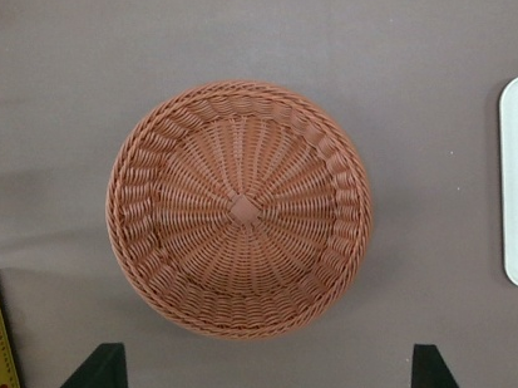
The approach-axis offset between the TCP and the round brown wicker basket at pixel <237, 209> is 16.6 inches.
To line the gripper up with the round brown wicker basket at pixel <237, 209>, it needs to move 2.8 inches left.
